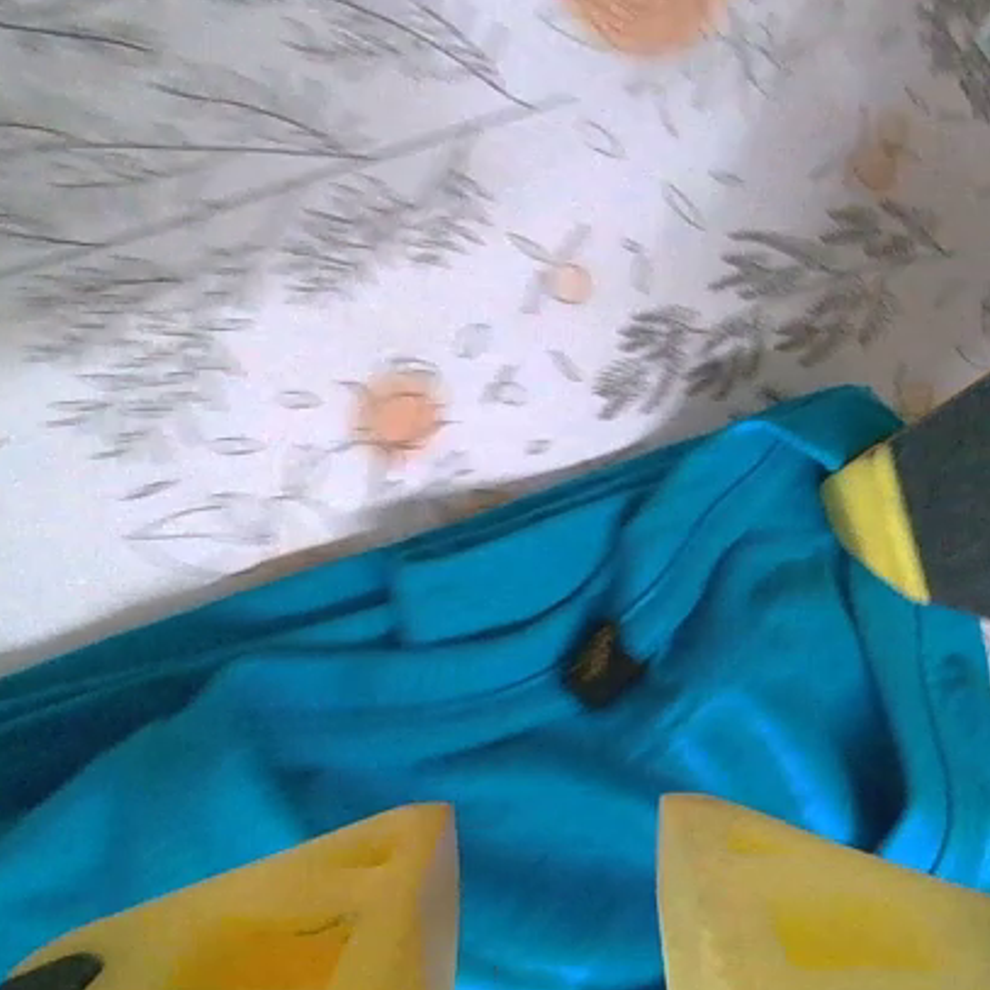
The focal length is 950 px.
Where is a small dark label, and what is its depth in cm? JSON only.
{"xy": [599, 670], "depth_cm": 20.4}
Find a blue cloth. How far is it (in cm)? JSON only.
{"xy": [195, 743], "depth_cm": 16.9}
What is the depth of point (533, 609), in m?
0.202
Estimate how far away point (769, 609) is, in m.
0.213
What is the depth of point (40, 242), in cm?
17.9
